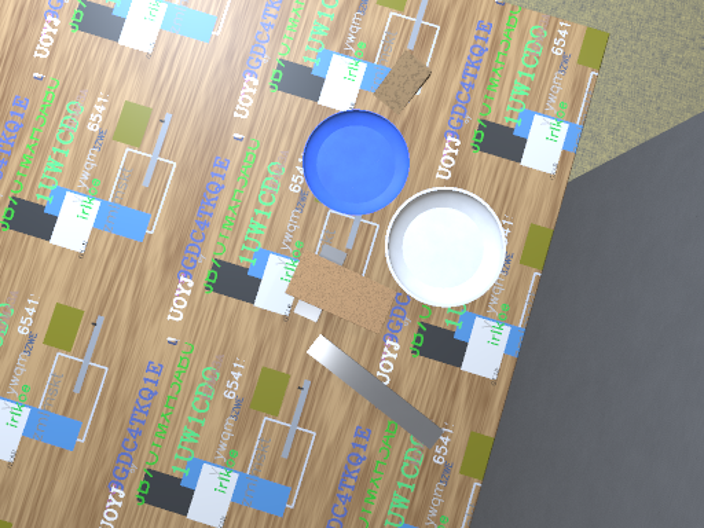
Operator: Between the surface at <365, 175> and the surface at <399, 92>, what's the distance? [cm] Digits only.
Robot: 13
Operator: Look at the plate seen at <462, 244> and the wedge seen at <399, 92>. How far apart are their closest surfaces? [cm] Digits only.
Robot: 12
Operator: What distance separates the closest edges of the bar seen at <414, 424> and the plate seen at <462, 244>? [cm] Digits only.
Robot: 12
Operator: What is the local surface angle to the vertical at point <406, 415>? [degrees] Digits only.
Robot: 89
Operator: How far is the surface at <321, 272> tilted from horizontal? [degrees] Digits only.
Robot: 12
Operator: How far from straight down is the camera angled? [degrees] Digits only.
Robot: 3
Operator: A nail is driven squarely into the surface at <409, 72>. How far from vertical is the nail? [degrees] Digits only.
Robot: 16
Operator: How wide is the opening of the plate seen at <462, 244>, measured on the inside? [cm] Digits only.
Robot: 16
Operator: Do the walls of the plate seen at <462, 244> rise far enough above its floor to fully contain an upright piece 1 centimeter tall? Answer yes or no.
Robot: yes
